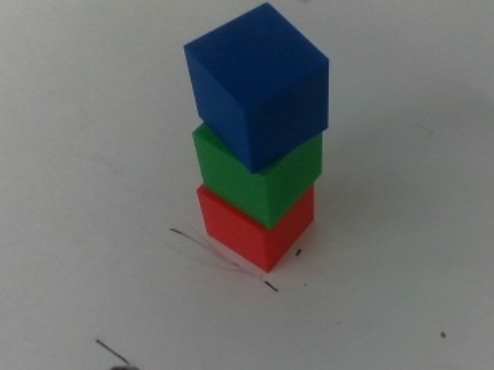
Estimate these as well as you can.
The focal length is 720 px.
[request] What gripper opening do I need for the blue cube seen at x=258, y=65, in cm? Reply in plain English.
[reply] The physical width of the blue cube seen at x=258, y=65 comes out to 6.9 cm.
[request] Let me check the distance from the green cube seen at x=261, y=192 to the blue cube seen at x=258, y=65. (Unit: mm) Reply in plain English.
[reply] The direct distance between the green cube seen at x=261, y=192 and the blue cube seen at x=258, y=65 works out to 70 mm.
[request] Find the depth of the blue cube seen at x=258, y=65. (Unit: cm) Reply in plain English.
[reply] The blue cube seen at x=258, y=65 lies at roughly 33.3 cm from the camera.
